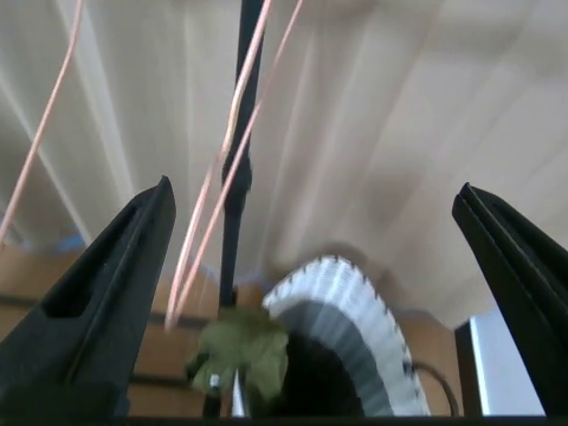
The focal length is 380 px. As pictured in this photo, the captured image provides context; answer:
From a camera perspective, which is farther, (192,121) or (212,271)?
(212,271)

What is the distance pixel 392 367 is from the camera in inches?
27.16

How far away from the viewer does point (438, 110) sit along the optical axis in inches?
26.29

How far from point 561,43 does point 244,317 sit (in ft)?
2.07

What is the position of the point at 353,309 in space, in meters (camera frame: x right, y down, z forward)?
(0.147, 0.204, 0.811)

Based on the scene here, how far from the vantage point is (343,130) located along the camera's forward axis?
0.72 meters

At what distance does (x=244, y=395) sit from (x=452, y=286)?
29.46 inches

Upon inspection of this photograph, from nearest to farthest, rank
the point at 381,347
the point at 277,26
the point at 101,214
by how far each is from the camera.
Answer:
the point at 277,26 < the point at 381,347 < the point at 101,214

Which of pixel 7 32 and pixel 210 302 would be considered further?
pixel 210 302

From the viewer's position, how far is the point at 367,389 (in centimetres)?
81.0

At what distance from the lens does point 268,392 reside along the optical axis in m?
0.62

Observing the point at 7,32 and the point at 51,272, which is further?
the point at 51,272

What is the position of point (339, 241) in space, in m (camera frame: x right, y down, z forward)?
(0.145, 0.077, 1.012)

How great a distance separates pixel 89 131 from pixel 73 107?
0.209 ft

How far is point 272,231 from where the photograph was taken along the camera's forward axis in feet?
3.30

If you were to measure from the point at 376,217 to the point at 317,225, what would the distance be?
0.15m

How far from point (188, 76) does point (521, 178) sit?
0.64 meters

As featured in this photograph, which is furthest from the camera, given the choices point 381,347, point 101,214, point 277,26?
point 101,214

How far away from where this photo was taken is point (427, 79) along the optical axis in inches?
24.41

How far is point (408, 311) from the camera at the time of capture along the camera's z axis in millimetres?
1216

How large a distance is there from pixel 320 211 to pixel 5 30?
0.67m

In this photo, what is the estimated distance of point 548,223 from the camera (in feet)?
2.58

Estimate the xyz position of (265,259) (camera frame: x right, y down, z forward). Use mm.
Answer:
(-52, 136, 1113)
